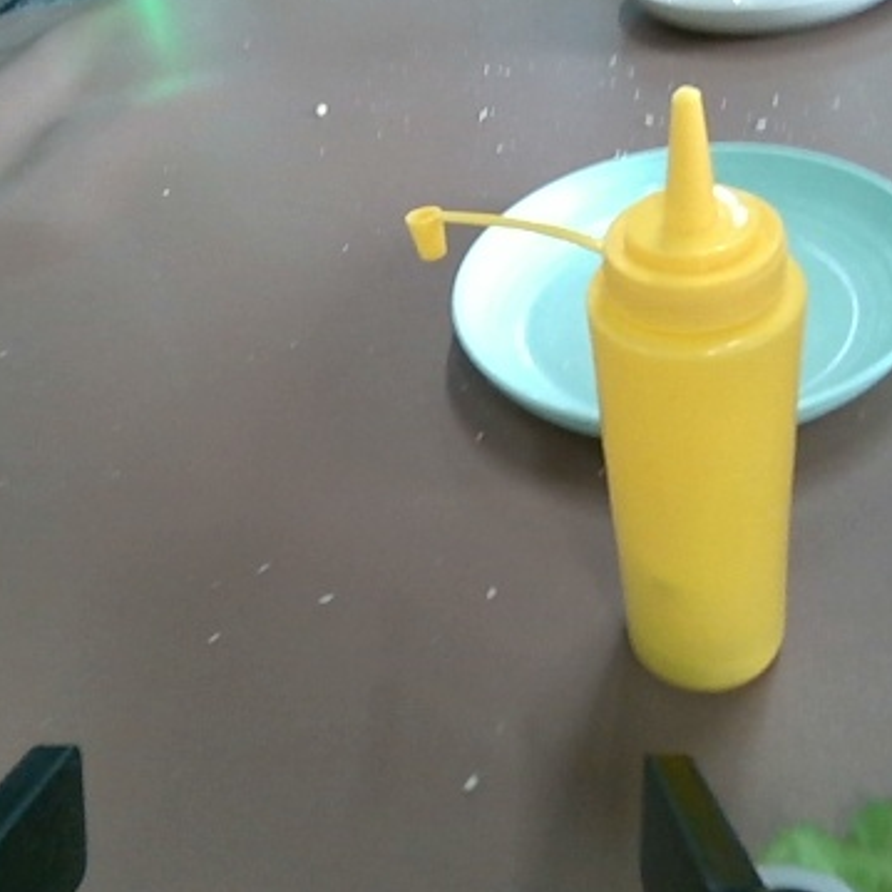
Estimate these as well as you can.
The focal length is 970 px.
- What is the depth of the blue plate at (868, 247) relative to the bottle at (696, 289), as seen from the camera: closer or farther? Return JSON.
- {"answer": "farther"}
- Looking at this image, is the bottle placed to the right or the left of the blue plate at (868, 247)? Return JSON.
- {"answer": "left"}
